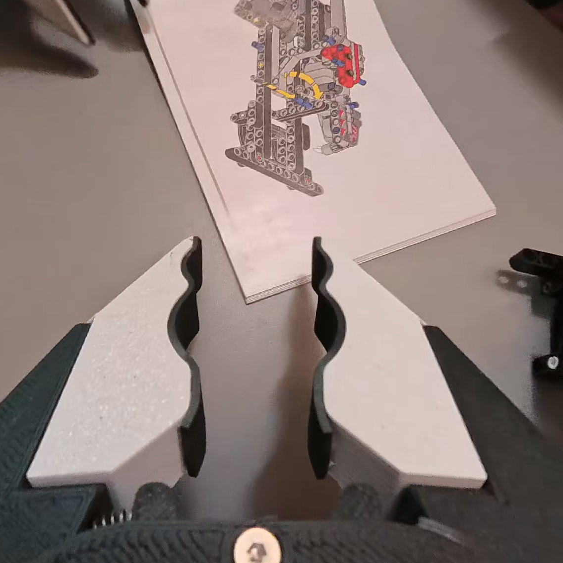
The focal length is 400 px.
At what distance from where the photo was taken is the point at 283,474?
0.148 m

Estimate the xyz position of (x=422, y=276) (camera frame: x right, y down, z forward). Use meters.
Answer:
(0.061, -0.003, 0.181)

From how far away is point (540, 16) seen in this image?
24.3cm

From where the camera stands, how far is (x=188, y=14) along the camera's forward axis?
212 mm

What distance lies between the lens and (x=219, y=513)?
0.464 ft

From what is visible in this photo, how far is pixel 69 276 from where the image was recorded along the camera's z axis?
161 millimetres

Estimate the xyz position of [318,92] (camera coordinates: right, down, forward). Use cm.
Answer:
(1.8, -9.7, 20.6)

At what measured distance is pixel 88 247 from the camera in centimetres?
16.6

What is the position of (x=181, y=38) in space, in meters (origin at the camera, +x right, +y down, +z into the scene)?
(-0.054, -0.129, 0.207)

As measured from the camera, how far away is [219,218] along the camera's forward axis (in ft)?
0.582

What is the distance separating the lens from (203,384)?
154mm

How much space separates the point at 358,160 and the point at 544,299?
103mm

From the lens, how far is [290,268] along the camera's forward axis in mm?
174
